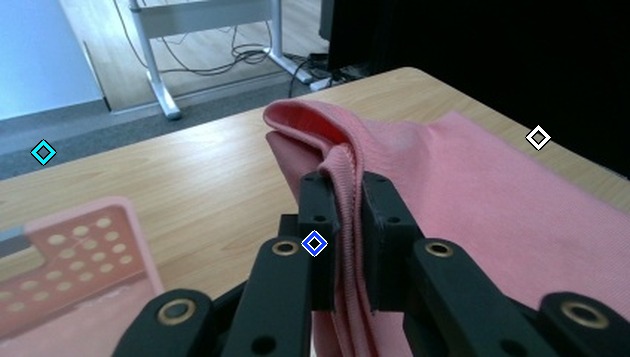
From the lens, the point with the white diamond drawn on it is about 476 millimetres away.
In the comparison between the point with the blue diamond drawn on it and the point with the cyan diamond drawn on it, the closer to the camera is the point with the blue diamond drawn on it.
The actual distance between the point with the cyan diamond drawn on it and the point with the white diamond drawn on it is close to 1737 millimetres.
